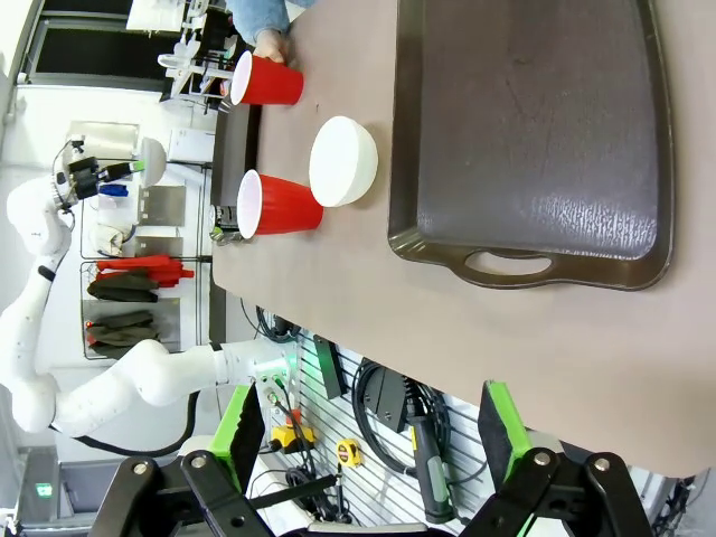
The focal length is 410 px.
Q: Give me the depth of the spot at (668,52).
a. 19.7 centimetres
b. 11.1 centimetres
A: a.
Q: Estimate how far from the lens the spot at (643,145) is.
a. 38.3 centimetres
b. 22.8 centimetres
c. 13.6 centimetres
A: b.
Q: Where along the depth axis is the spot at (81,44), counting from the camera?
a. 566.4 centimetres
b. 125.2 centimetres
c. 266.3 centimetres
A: c.
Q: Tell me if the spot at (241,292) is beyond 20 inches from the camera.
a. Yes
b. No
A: a.
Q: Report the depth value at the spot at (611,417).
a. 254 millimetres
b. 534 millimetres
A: a.
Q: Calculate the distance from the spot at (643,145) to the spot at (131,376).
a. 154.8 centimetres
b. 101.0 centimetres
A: b.
